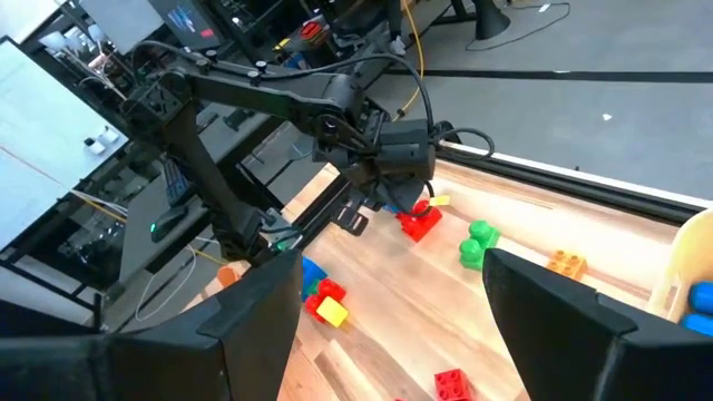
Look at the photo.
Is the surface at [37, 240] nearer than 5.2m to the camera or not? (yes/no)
yes

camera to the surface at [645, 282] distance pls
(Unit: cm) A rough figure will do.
38cm

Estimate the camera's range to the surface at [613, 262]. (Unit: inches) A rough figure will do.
16in

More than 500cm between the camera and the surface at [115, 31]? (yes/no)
no

